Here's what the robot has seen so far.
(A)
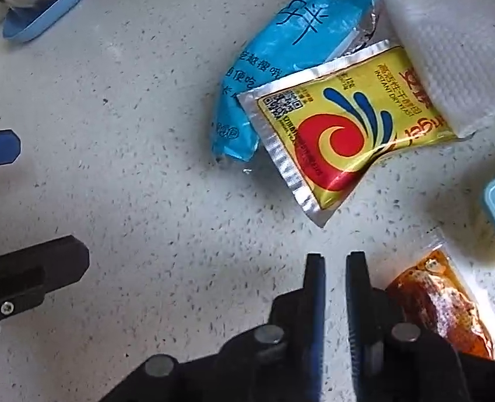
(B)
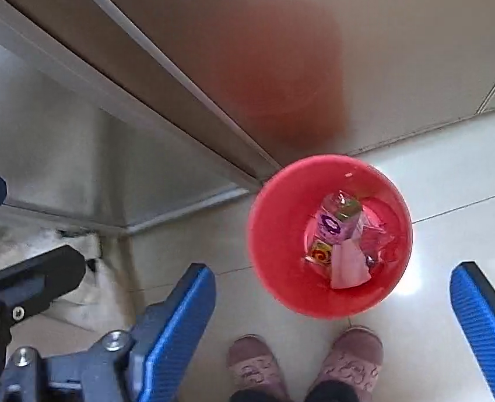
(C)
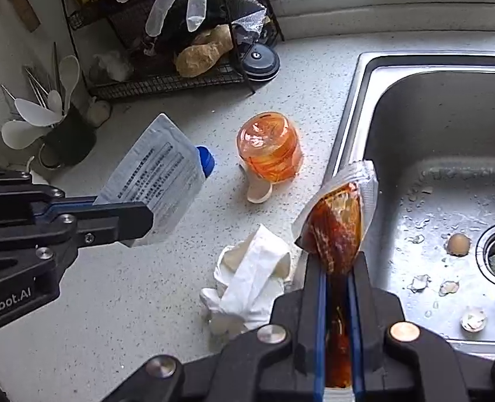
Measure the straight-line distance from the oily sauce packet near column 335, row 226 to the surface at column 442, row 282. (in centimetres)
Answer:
41.2 cm
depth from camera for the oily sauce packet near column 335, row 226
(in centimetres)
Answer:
10.4 cm
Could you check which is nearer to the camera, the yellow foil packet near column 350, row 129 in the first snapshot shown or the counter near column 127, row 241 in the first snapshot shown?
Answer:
The yellow foil packet
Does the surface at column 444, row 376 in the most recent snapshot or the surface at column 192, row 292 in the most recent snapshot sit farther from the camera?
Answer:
The surface at column 192, row 292 in the most recent snapshot
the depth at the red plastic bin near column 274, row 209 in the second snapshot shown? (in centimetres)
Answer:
49.0 cm
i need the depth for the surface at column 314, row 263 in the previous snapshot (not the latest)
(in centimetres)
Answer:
58.3 cm
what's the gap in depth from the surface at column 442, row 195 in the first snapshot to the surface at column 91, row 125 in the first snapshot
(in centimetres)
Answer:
8.2 cm
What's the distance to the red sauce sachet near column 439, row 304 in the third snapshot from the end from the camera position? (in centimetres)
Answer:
12.0 cm
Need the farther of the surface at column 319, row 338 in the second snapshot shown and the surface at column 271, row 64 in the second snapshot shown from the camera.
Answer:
The surface at column 319, row 338 in the second snapshot shown
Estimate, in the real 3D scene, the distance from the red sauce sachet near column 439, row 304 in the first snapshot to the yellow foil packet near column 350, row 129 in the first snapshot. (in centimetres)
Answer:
8.3 cm
